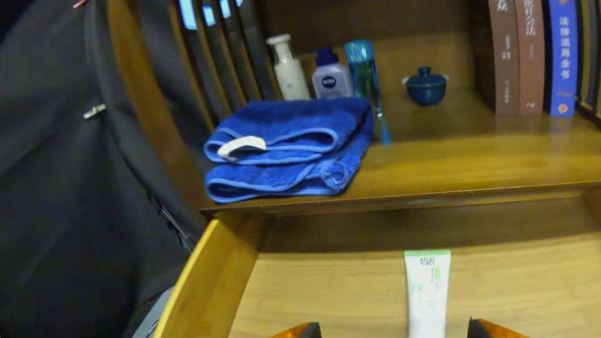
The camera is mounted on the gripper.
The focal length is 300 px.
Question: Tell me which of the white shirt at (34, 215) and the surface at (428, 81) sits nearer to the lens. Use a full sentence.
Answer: I can't find the white shirt in this picture.

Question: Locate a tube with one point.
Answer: (428, 300)

